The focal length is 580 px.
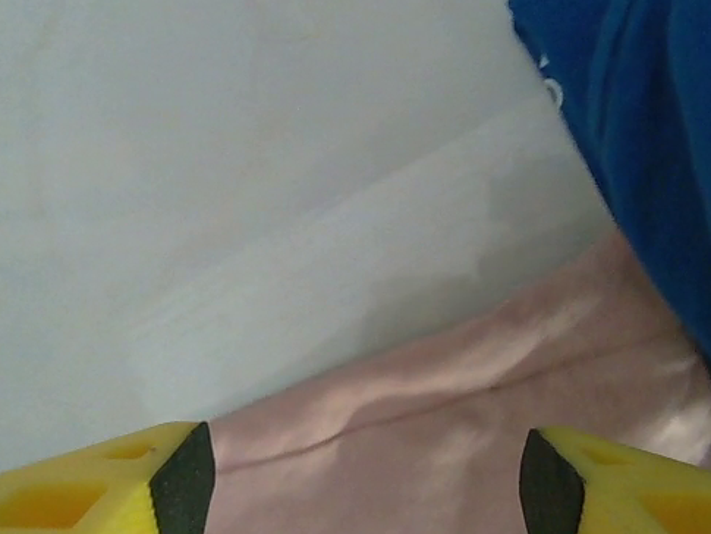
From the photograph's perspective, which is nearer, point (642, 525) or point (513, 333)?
point (642, 525)

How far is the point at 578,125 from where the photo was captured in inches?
4.68

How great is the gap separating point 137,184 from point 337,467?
9.6cm

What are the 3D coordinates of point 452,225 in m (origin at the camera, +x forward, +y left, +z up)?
(0.138, -0.023, 0.010)

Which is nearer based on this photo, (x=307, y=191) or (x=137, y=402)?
(x=307, y=191)

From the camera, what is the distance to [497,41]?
130mm

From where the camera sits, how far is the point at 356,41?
0.460 feet

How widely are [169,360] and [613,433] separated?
4.62 inches

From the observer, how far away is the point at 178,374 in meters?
0.165

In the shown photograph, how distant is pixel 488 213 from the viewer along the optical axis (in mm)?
135

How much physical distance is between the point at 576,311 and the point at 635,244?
1.18 inches

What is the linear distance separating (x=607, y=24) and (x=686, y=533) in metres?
0.082

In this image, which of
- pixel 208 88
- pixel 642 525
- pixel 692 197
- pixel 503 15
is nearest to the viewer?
pixel 642 525

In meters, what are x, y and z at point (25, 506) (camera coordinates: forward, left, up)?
(0.071, 0.040, -0.029)

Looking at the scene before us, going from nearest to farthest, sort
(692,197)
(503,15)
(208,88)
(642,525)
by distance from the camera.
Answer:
(642,525), (692,197), (503,15), (208,88)

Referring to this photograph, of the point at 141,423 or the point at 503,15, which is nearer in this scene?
the point at 503,15

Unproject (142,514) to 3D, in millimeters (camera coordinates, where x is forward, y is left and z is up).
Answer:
(70, 25, -29)

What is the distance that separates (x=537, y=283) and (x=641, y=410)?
1.41 inches

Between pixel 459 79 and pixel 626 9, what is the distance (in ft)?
0.143

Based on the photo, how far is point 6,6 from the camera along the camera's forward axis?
171 mm

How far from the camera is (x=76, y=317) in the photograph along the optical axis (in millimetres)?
174

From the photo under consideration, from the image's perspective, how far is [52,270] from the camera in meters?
0.176

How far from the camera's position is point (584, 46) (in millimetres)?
108
